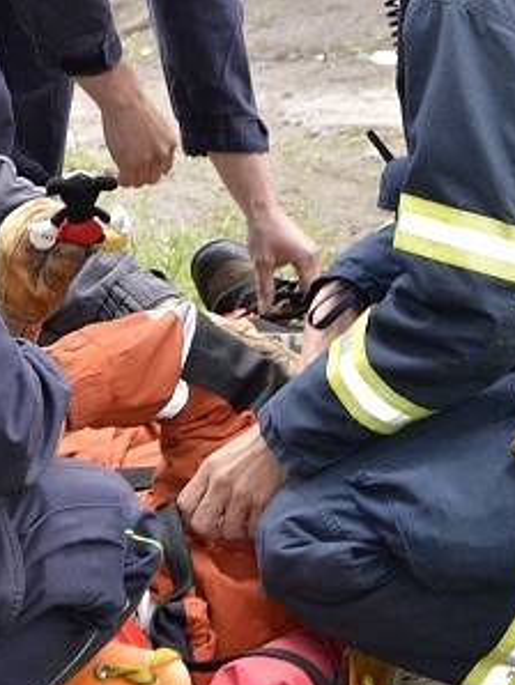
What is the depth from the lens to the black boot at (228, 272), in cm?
457.4
